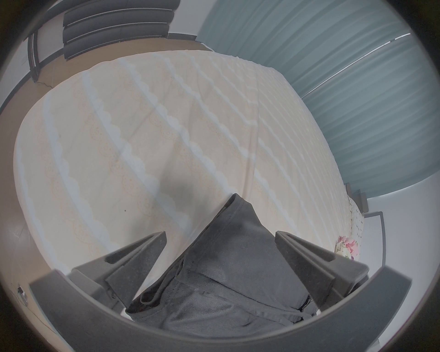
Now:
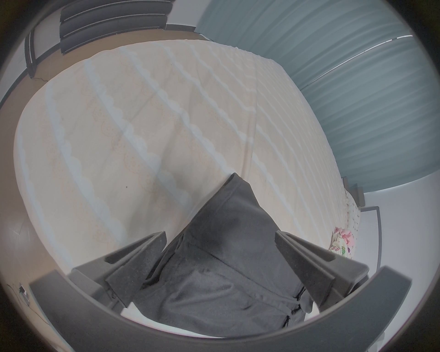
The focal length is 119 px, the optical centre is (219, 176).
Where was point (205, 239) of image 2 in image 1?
[205, 263]
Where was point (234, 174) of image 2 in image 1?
[236, 194]
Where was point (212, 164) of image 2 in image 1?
[212, 184]
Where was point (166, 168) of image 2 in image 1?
[165, 190]
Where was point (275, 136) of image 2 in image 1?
[277, 149]
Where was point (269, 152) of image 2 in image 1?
[272, 167]
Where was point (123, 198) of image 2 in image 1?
[122, 222]
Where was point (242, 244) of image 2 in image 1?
[243, 265]
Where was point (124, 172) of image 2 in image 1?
[122, 195]
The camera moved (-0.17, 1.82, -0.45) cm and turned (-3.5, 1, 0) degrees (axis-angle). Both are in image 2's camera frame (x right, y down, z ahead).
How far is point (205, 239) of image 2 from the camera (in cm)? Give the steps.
Same point in image 1: (205, 263)
Lens distortion: too large to triangulate
Depth by eye ≈ 12.4 cm
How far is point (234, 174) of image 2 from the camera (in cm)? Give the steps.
Same point in image 1: (236, 194)
Lens distortion: small
With the camera's turn undone = (236, 194) rotated by (3.5, -1, 0) degrees = (234, 187)
Disparity in y = 187 - 174 = 13 px
Pixels from centre = 187 - 176 = 11 px
Depth = (focal length · move down - pixels from centre · move ahead) / disparity = (119 · 1.82 - 11 · (-0.45)) / 13 = (216.58 - (-4.95)) / 13 = 221.53 / 13 = 17.0 cm
